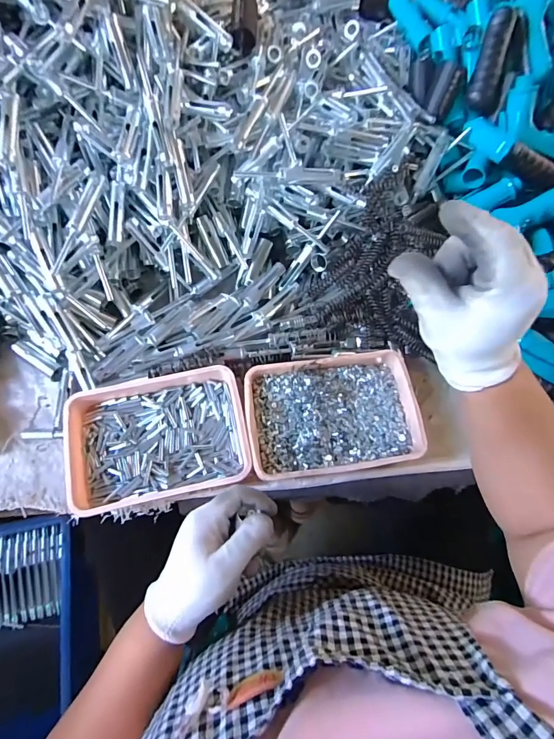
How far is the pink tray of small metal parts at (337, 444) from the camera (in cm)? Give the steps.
Edge pixels: (247, 429), (419, 406)
Real size ~ 20.8 cm
Size in the image = sqrt((419 - 247)**2 + (429 - 406)**2) = 174 px
Focal length ~ 400 px
Distance = focal length * real size / size in the image = 400 * 20.8 / 174 = 47.8 cm
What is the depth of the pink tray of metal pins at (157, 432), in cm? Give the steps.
Edge pixels: (64, 458), (246, 427)
Real size ~ 21.7 cm
Size in the image = sqrt((246 - 64)**2 + (458 - 427)**2) = 185 px
Distance = focal length * real size / size in the image = 400 * 21.7 / 185 = 46.9 cm
